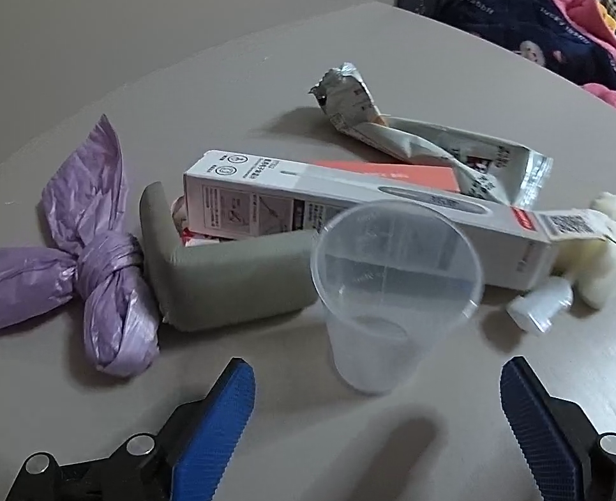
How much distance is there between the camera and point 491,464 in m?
0.110

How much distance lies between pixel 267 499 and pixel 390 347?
0.068 metres

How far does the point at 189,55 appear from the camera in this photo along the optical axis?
12.44 inches

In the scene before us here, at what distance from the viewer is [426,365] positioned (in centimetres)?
13.6

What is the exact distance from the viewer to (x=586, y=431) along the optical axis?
0.062 metres

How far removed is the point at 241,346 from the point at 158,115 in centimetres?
18.7

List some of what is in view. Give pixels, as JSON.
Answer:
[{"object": "red panel", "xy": [412, 175]}]

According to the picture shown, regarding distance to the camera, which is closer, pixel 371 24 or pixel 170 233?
pixel 170 233

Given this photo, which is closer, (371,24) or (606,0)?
(371,24)

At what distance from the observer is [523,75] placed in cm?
29.0

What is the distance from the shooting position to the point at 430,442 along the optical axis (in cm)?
11.7

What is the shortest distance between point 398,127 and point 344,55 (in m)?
0.132

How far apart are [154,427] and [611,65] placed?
59.4 cm

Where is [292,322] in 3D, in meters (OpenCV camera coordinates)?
(-0.006, 0.027, 0.149)

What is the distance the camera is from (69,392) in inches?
5.22

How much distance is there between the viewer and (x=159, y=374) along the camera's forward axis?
13.8cm

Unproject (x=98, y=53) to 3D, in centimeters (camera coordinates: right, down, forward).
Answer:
(-17.4, -15.6, 25.5)

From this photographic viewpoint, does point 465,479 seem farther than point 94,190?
No
